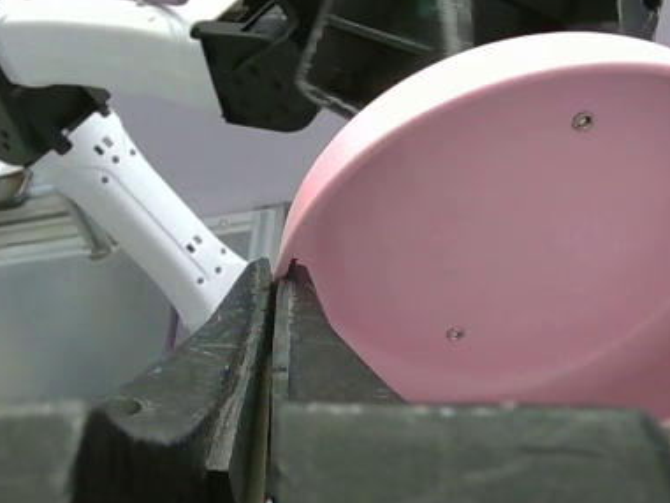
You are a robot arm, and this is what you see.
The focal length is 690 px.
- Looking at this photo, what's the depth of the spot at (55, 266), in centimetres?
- 90.7 cm
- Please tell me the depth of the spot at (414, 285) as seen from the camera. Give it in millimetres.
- 166 mm
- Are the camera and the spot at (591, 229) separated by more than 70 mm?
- Yes
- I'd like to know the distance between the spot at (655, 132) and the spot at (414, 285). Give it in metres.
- 0.061 m
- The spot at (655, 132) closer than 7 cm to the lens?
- No
